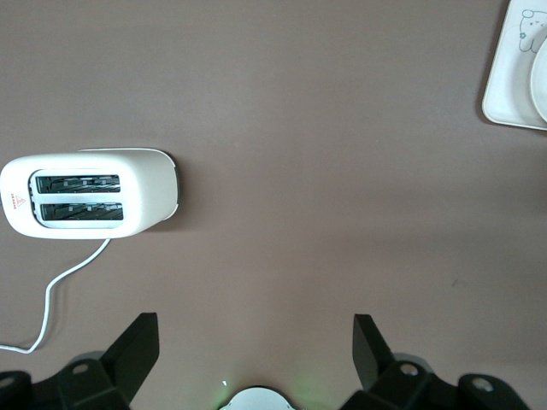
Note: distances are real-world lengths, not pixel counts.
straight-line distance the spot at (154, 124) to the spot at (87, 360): 0.57 metres
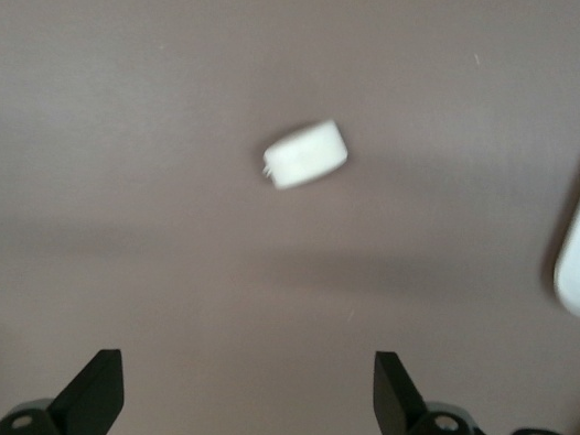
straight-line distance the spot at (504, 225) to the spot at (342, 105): 0.18 metres
